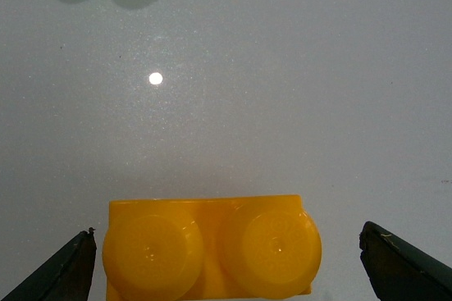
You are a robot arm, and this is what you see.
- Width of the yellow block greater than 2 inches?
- no
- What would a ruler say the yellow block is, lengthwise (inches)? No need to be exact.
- about 2 inches
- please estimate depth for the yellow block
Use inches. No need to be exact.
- about 3 inches
